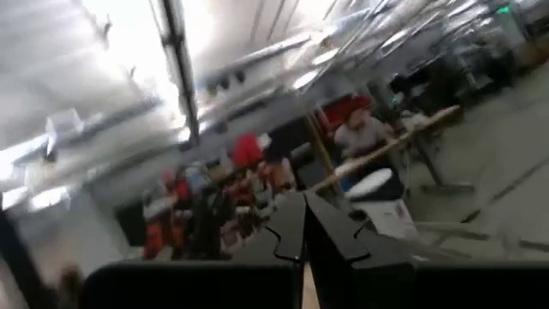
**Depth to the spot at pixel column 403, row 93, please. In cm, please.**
about 468.6 cm

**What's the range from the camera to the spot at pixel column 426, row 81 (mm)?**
about 4638 mm

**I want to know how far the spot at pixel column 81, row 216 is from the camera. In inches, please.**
about 164.3 in

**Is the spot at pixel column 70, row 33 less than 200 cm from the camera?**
nope

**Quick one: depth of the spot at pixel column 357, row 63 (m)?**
about 4.798 m

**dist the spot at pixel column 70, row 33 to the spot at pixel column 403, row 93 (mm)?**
about 4620 mm

